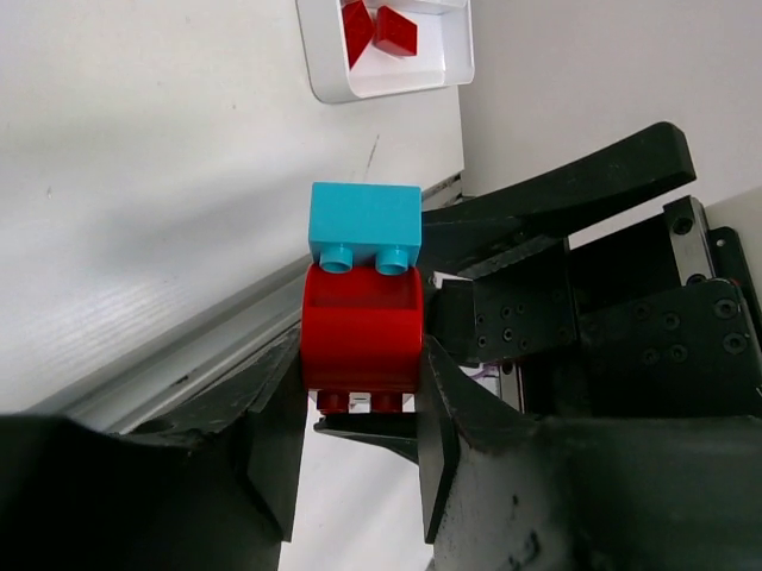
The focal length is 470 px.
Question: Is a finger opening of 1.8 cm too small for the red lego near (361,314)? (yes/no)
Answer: Yes.

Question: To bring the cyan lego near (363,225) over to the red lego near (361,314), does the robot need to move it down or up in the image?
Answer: Down.

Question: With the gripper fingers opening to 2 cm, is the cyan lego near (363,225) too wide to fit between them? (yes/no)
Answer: Yes.

